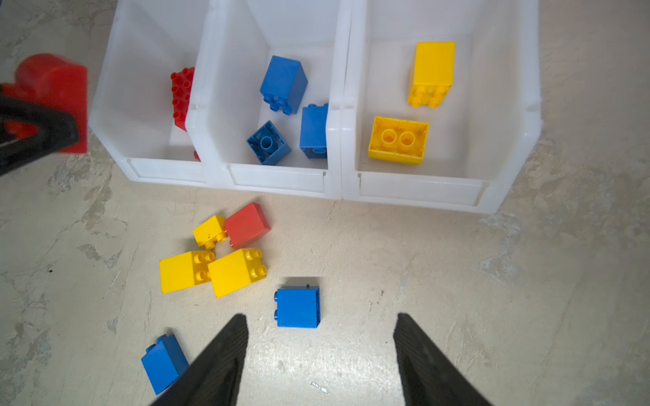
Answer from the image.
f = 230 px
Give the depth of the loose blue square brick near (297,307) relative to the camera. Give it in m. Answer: 0.213
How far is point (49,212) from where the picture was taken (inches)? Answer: 12.6
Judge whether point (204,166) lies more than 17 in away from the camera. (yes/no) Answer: No.
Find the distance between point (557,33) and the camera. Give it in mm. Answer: 214
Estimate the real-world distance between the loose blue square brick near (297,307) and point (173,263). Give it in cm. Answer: 13.2
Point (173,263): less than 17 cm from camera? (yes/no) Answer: No.
